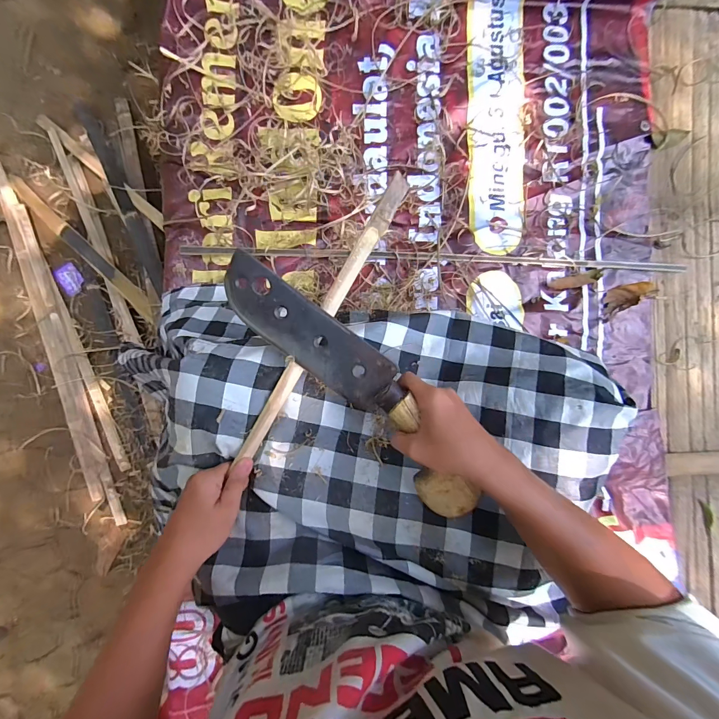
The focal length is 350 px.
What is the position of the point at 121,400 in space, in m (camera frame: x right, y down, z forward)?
(-0.658, 0.113, 0.966)

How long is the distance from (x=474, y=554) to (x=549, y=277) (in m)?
0.48

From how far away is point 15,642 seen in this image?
0.96m

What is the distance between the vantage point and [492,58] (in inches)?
24.40

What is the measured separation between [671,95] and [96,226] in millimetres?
1337

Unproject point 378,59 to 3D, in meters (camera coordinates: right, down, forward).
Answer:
(0.032, -0.511, 0.597)

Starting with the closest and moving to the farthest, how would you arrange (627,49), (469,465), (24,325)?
1. (469,465)
2. (627,49)
3. (24,325)

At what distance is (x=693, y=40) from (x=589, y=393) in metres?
0.80

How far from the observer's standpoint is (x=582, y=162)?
0.63m

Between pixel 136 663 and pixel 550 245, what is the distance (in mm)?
776

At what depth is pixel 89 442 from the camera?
37.17 inches

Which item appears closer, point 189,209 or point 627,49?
point 189,209

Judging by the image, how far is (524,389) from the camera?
0.41 metres

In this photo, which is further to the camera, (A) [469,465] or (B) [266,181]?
(B) [266,181]

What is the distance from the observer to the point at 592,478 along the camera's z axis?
1.322ft

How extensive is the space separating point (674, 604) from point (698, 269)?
0.64 metres

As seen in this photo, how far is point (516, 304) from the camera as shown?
609 mm

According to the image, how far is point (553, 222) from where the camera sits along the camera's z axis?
0.62m

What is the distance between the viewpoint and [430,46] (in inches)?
23.84

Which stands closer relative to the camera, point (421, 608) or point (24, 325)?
point (421, 608)

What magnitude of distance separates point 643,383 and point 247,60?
88.4 centimetres

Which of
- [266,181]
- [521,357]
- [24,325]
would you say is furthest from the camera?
[24,325]

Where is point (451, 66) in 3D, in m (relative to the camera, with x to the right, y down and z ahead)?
(0.160, -0.511, 0.610)
